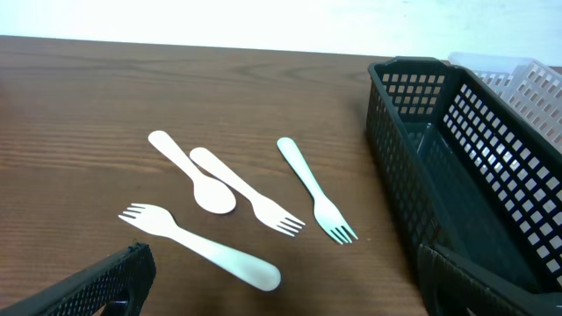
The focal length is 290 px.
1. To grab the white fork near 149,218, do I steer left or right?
Left
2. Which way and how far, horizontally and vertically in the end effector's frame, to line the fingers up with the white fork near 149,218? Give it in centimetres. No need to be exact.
Left 12cm and down 9cm
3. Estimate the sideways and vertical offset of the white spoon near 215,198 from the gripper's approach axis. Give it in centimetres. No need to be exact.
Left 7cm and down 9cm
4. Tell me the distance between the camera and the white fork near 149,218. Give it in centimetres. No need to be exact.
~26cm
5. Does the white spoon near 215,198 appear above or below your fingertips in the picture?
Above
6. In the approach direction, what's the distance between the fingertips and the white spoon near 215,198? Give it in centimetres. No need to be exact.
~17cm
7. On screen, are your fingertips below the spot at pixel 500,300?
No
